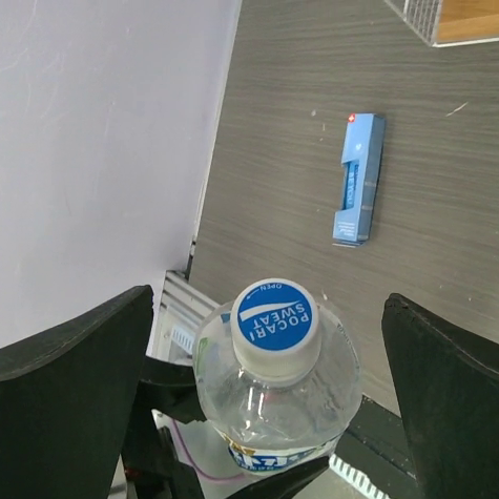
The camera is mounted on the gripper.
- Suppose the image is mirrored across its horizontal midline. Is the small blue box at (x=366, y=130) then right or left of centre?
1) left 2) right
- 2)
- To drag the small blue box at (x=366, y=130) away from the centre of the photo, which way should it be pulled, right or left?
1) right 2) left
- 1)
